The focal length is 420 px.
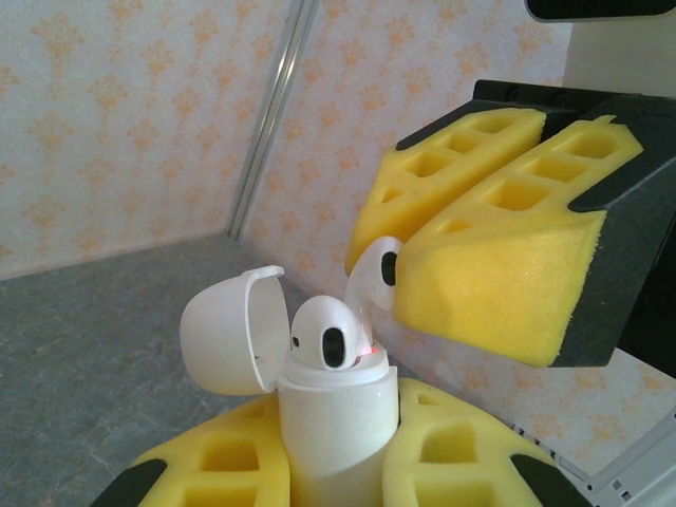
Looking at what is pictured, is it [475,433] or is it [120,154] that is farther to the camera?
[120,154]

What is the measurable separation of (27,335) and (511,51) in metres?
0.813

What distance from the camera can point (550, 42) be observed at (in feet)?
2.047

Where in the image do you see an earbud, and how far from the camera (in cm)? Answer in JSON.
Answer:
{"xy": [378, 274], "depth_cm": 8.1}

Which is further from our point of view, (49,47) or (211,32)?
(211,32)

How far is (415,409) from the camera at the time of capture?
0.246 ft

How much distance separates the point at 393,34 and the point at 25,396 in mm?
768

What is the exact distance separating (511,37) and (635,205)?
27.49 inches

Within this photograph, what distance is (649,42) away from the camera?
0.108 metres

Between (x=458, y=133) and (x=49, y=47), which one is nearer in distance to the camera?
(x=458, y=133)

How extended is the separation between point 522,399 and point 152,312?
0.663 meters

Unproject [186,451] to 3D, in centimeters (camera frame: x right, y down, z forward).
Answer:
(-2.3, 3.1, 6.5)

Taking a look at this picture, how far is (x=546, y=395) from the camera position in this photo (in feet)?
2.391

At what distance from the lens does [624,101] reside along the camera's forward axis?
4.01 inches

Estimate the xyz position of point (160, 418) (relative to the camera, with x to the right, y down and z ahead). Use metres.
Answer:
(-0.214, 0.203, 0.510)

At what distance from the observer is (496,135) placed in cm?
10.4

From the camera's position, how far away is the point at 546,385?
2.379 ft

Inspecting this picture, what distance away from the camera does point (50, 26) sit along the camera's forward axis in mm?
502
